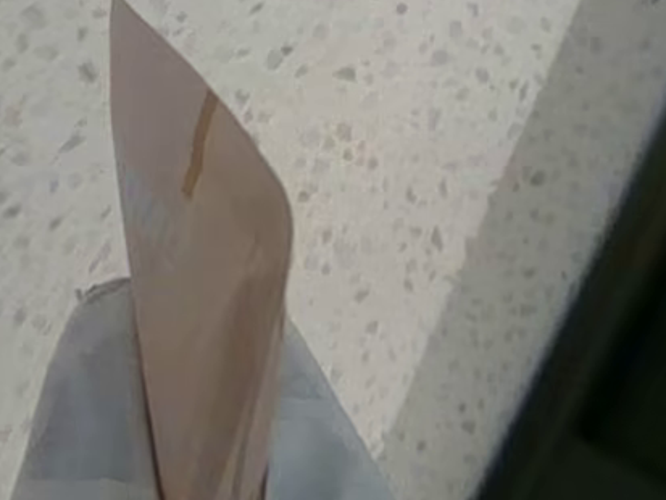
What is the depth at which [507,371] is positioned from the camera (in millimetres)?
278

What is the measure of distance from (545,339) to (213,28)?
0.12 metres

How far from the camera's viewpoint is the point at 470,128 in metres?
0.26

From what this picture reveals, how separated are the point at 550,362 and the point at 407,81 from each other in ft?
0.27

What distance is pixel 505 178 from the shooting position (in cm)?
26.4

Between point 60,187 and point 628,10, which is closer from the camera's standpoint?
point 60,187

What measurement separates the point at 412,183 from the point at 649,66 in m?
0.07

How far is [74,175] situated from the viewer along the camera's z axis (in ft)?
0.69

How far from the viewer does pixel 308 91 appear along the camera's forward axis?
0.23 metres

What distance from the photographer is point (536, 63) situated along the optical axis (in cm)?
26.1

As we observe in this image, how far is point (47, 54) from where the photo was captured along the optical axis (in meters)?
0.20

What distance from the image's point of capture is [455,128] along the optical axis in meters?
0.25

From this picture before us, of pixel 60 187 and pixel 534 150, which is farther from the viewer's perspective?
pixel 534 150

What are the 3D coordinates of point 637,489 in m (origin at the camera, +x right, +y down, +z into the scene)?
(0.080, 0.065, 0.304)

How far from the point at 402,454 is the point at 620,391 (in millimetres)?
56

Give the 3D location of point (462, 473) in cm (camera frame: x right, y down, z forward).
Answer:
(3.2, 5.8, 28.0)

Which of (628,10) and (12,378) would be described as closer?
(12,378)
